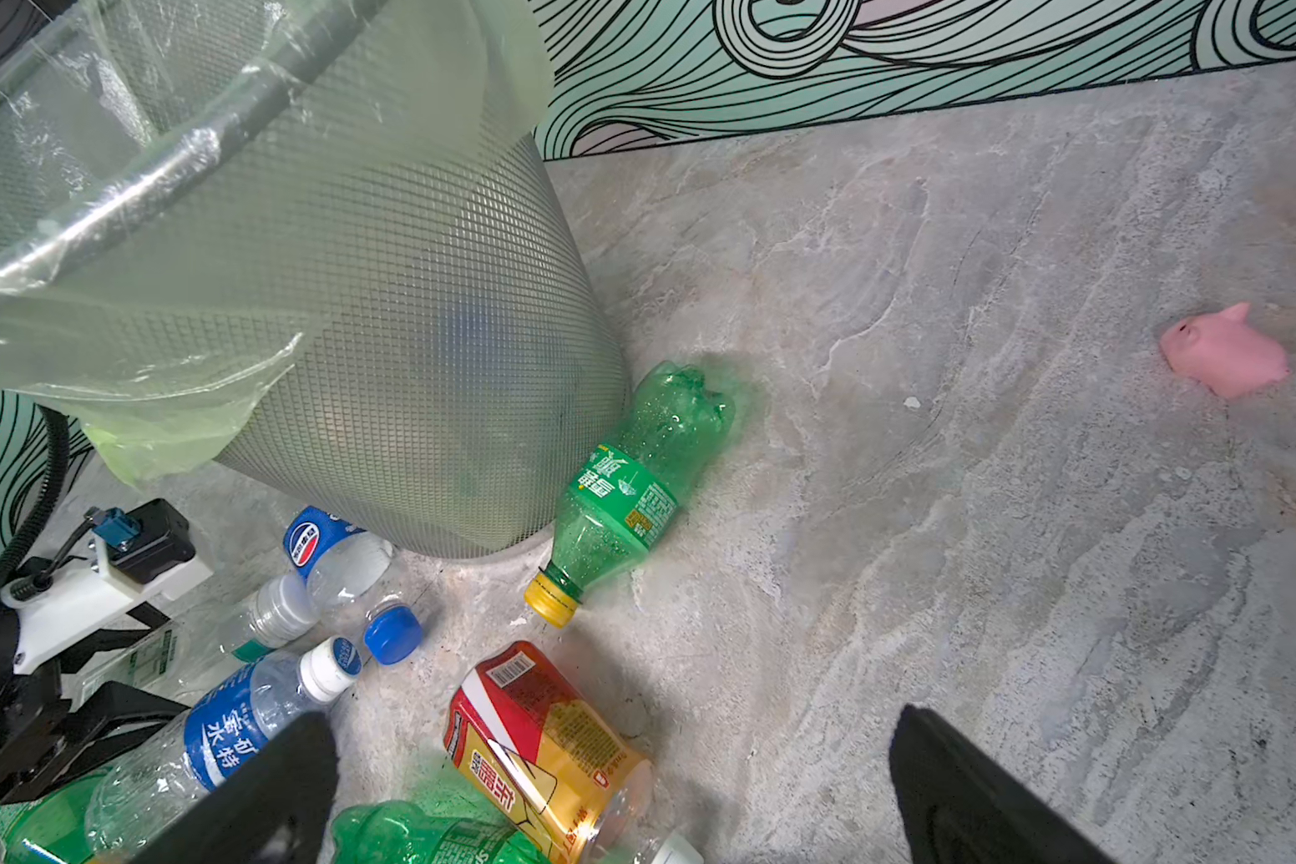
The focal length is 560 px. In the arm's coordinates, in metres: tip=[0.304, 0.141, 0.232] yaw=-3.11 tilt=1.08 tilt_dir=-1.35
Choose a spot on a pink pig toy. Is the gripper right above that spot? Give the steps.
Pink pig toy: pixel (1224, 351)
Going straight down, the gripper lands at: (755, 788)
Offset right in the image: about 0.252 m
Offset up in the image: about 0.165 m
Image right, in the arm's axes = (cos(yaw), sin(yaw)) = (cos(-3.11), sin(-3.11)) = (-1.000, -0.032)
Image up, in the arm's axes = (-sin(yaw), cos(yaw)) = (0.032, -1.000)
Move = offset right * image right + offset up * image up = 0.252 * (-1.000, -0.032) + 0.165 * (0.032, -1.000) = (-0.247, -0.173) m
New position = tip + move = (0.304, 0.141) + (-0.247, -0.173) = (0.057, -0.032) m
Length of the move = sqrt((-0.247)^2 + (-0.173)^2) = 0.302 m
Lined up (within 0.02 m)? 0.302 >= 0.02, so no
